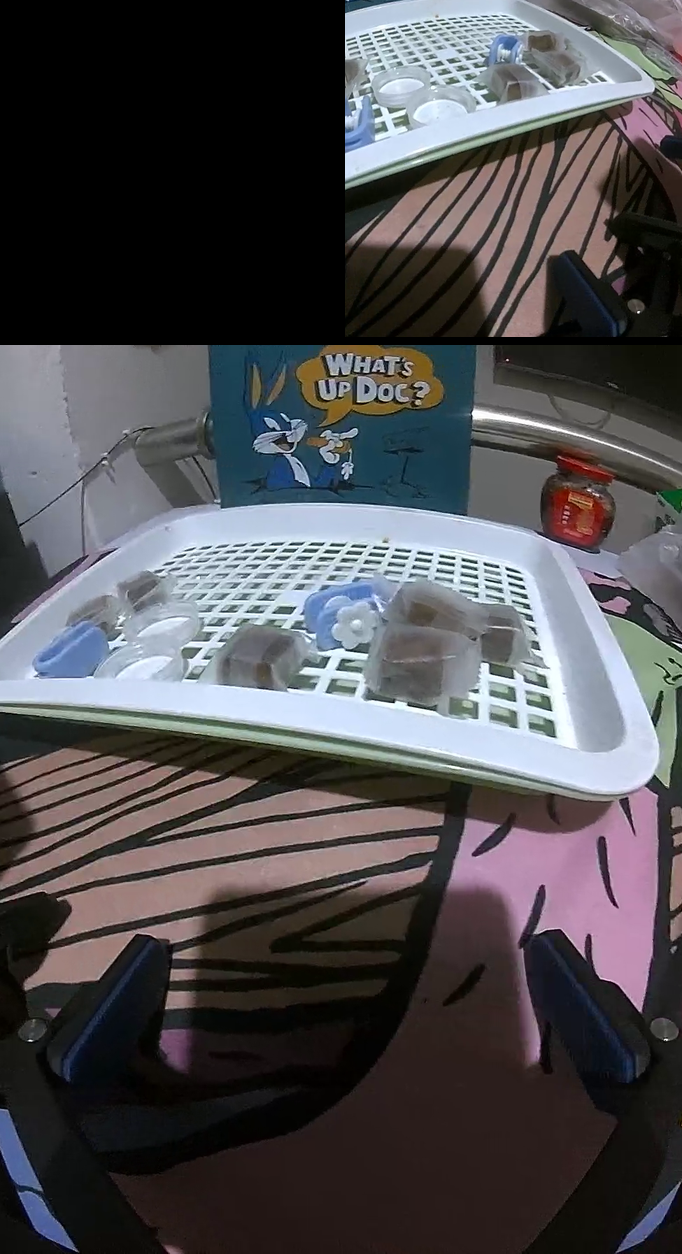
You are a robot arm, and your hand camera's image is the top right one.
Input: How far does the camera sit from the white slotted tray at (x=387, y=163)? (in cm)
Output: The camera is 9.2 centimetres from the white slotted tray at (x=387, y=163).
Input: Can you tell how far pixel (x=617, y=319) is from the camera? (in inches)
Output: It's 2.6 inches away.
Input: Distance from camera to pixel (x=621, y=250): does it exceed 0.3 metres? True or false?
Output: false
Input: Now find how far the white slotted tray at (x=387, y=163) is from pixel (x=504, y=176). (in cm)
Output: Roughly 7.0 centimetres in a straight line.
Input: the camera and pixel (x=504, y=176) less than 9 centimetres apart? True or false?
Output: false
